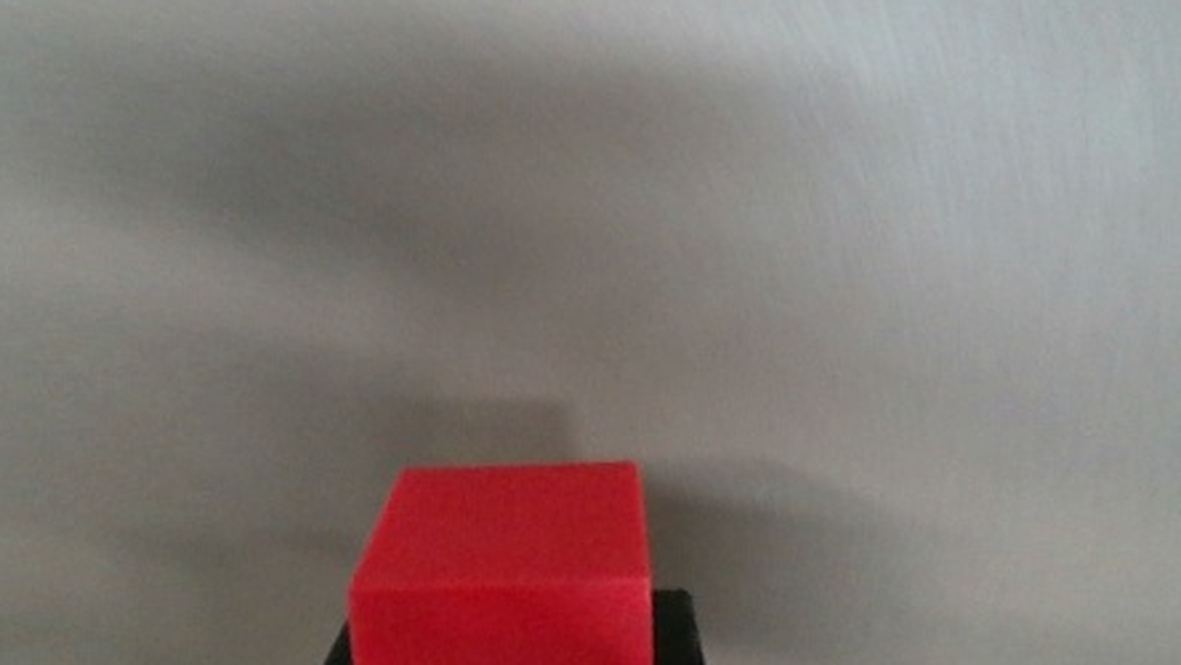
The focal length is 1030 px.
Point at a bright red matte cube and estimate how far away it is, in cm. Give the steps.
Pixel: (498, 597)
Edges: (355, 656), (653, 645)
Size in the image = √((653 - 355)² + (656 - 645)²) = 298 px
Real size ≈ 3.5 cm
Depth = focal length × real size / size in the image = 1030 × 3.5 / 298 = 12.1 cm
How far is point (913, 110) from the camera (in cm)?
16.4
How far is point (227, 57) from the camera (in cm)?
17.1
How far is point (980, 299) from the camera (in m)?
0.168
